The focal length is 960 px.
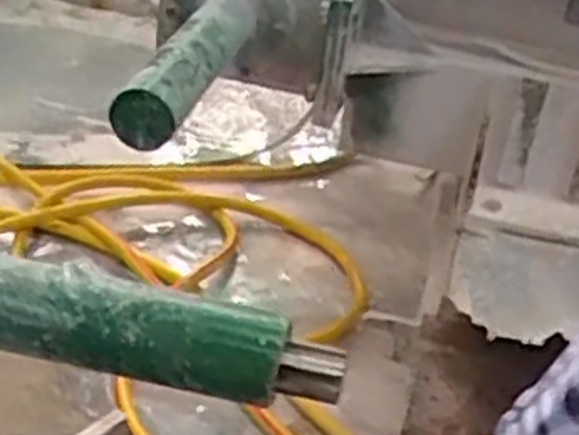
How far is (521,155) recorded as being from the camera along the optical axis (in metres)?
1.585

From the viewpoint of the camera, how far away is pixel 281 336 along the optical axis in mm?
870

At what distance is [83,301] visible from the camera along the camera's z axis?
2.853ft

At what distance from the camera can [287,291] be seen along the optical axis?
2.028 m

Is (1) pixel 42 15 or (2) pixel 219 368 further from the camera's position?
(1) pixel 42 15

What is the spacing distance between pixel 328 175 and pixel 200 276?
644mm

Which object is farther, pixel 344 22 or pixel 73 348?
pixel 344 22

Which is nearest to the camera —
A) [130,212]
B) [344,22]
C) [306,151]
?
[344,22]

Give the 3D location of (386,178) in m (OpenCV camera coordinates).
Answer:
(0.240, -0.096, 2.372)

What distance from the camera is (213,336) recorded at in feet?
2.838

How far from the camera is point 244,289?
201.0 centimetres

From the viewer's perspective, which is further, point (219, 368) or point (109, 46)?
point (109, 46)

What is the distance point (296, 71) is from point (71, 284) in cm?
87.9

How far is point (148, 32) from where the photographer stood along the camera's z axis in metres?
2.886

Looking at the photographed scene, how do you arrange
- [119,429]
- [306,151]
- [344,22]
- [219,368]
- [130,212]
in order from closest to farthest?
[219,368] → [119,429] → [344,22] → [130,212] → [306,151]

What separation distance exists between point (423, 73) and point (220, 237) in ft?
2.542

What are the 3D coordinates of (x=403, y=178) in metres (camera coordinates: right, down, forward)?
(0.281, -0.095, 2.362)

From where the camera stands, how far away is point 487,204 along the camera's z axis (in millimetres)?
1572

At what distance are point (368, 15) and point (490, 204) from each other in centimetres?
37.3

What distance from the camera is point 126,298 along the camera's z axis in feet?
2.857

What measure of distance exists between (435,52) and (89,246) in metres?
0.916

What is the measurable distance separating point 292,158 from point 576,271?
1.244 metres

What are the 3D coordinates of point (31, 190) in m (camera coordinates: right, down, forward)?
(-0.585, -0.061, 2.146)
